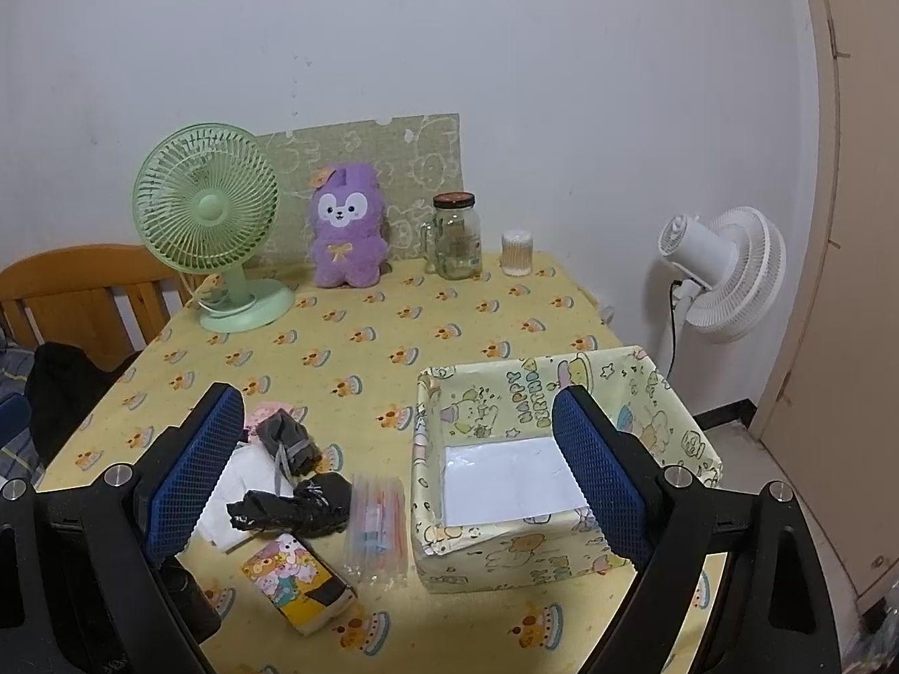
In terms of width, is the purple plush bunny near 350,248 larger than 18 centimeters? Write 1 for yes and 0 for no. 0
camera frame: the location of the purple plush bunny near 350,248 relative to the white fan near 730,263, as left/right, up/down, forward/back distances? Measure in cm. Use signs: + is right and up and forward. (-72.8, 2.4, 9.9)
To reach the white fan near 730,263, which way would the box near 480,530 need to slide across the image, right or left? right
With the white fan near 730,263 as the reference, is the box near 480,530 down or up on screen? down
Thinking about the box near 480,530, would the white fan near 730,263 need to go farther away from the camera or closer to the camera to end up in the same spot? closer
